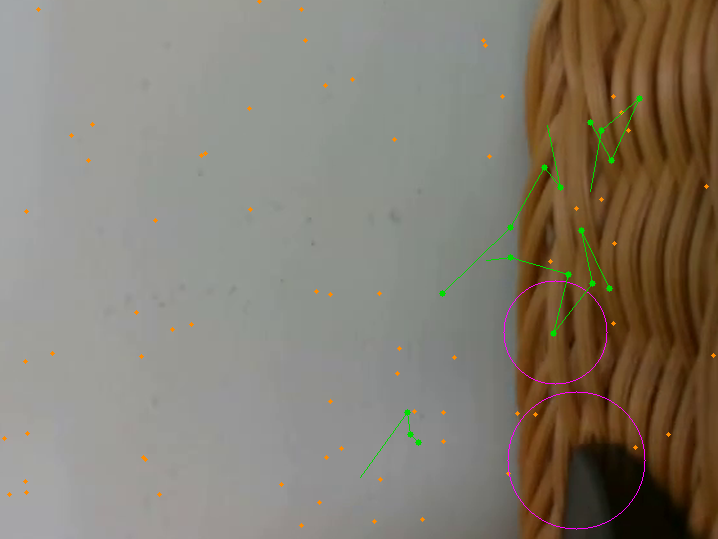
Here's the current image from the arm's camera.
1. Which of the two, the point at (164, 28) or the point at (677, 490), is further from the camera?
the point at (164, 28)
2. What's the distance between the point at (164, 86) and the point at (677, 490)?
11.2 centimetres
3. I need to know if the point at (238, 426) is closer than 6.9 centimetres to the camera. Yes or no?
no
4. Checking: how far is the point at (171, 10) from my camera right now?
15.0 centimetres
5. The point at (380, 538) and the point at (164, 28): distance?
11.8 centimetres
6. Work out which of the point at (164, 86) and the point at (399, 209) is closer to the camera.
the point at (164, 86)
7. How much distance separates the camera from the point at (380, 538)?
18.0 centimetres
